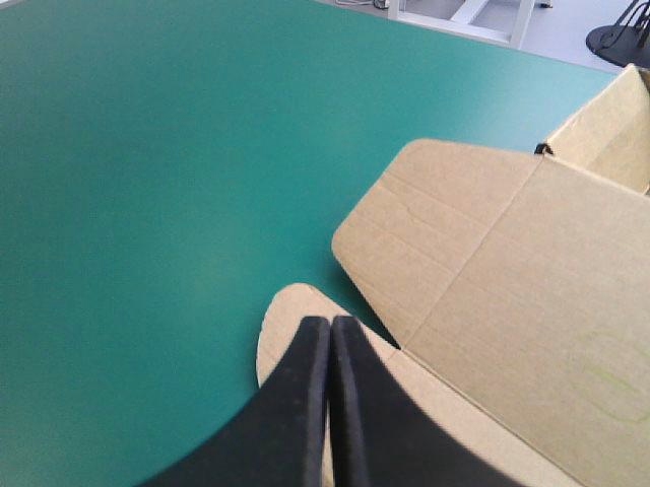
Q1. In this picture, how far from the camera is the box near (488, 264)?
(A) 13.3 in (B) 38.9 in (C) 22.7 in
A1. (A) 13.3 in

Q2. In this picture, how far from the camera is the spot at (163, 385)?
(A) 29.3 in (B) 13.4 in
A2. (B) 13.4 in

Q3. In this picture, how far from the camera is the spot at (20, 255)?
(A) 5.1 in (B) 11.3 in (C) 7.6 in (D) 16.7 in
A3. (D) 16.7 in

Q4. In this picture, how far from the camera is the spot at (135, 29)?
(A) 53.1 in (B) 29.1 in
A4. (B) 29.1 in

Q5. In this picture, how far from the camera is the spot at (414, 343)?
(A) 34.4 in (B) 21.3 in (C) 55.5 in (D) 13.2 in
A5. (D) 13.2 in

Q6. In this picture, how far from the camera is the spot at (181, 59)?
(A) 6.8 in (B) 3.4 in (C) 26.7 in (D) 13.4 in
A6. (C) 26.7 in

